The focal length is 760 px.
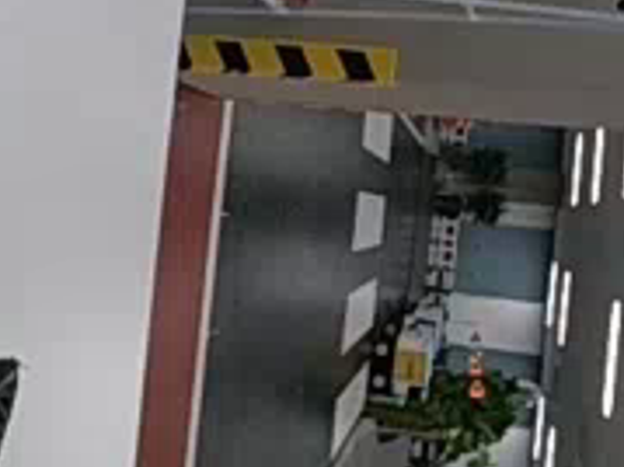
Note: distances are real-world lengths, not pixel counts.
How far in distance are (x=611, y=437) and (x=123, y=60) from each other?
28.328ft

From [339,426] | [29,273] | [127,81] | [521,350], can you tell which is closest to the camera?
[29,273]

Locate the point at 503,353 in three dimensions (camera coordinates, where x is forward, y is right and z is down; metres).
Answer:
(13.374, 3.348, 2.081)

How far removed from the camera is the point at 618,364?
26.996 feet

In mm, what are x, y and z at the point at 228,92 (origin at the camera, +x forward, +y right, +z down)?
(2755, -308, -522)

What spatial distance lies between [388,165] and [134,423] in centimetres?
792.7

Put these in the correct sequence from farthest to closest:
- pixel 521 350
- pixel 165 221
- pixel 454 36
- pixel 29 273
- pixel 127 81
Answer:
pixel 521 350 > pixel 165 221 > pixel 454 36 > pixel 127 81 > pixel 29 273

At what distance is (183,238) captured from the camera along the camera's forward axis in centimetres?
286.0

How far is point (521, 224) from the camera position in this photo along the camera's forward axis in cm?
1388.1

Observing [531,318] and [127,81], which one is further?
[531,318]

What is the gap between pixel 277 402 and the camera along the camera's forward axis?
4.619 meters

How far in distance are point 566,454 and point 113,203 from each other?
11464 mm

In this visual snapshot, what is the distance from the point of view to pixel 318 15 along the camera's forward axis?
82.35 inches

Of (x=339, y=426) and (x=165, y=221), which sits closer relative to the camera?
(x=165, y=221)

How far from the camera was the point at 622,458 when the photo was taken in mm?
7617

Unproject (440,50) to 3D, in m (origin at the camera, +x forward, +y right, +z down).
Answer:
(2.108, 0.366, -0.521)

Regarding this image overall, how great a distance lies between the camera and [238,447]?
12.929 feet

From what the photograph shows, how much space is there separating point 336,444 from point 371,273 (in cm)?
189.2

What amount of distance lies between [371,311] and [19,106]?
317.07 inches

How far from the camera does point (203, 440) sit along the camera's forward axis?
339.4cm

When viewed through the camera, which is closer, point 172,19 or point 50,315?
point 50,315

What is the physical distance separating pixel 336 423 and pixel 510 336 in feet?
23.809

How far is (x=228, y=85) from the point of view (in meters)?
2.554
